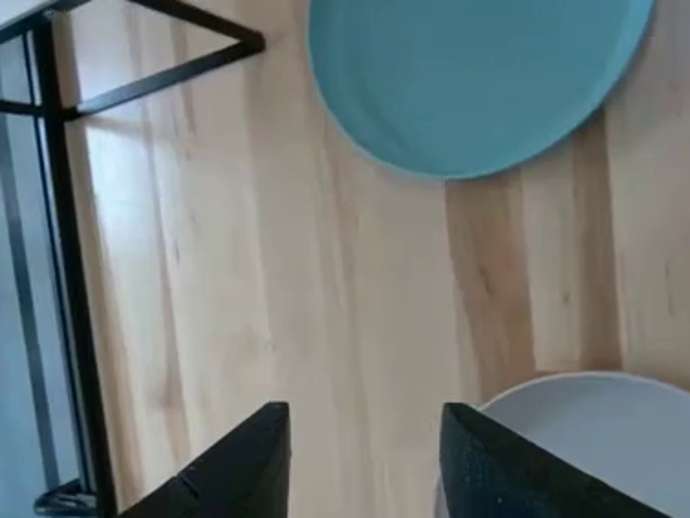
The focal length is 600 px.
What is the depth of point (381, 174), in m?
0.366
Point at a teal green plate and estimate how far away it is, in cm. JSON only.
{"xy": [463, 75], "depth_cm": 33.2}
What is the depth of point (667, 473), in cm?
30.6
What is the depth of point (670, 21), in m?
0.283
